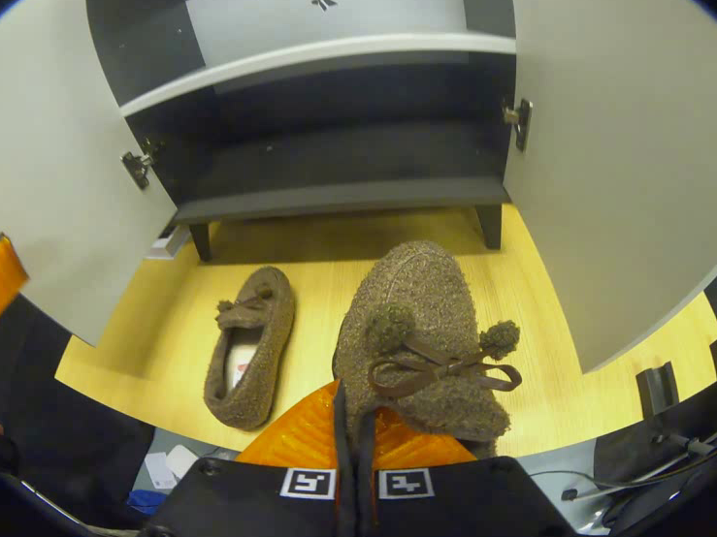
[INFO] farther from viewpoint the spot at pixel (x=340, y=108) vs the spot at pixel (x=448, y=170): The spot at pixel (x=340, y=108).
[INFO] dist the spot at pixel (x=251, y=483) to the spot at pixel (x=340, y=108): 58.0 cm.
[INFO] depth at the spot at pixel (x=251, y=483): 5.8 cm.
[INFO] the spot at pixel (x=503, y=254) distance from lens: 42.9 cm.
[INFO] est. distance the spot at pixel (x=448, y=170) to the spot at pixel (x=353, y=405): 34.7 cm.
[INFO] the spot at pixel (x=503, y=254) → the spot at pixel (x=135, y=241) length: 50.7 cm.
